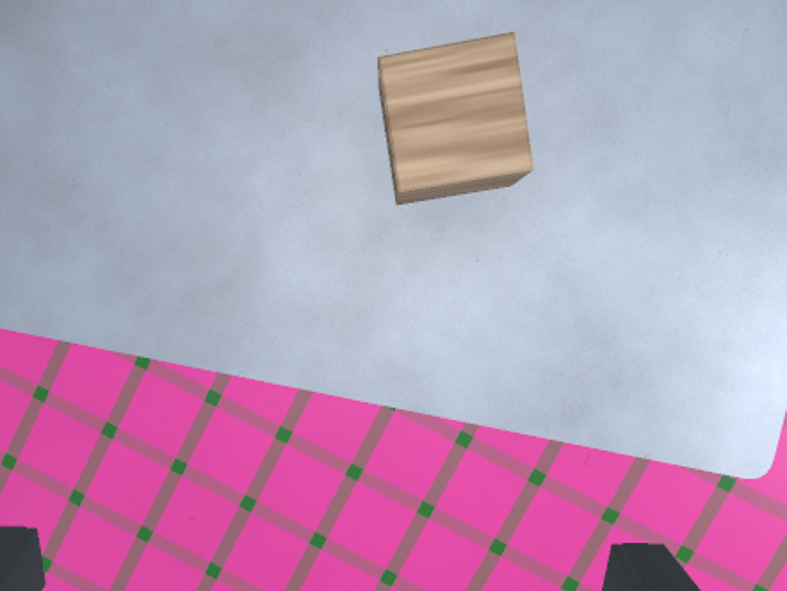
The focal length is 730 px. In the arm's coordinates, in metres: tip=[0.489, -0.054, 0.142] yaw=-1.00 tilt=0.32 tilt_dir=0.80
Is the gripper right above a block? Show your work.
Block: at (454, 118)
Spot straight below the gripper: (360, 397)
Error right in the image ≈ 0.027 m
Error up in the image ≈ 0.096 m
Image right, in the arm's axes = (cos(yaw), sin(yaw)) = (cos(-1.00), sin(-1.00)) = (0.540, -0.841)
Image up, in the arm's axes = (-sin(yaw), cos(yaw)) = (0.841, 0.540)
Move = error right · image right + error up · image up = 0.027 · (0.540, -0.841) + 0.096 · (0.841, 0.540) = (0.095, 0.029) m
Target = tip + move = (0.489, -0.054) + (0.095, 0.029) = (0.584, -0.025) m
Distance to move = √(0.095² + 0.029²) = 0.099 m
Lined up (within 0.02 m)? 0.099 ≥ 0.02, so no
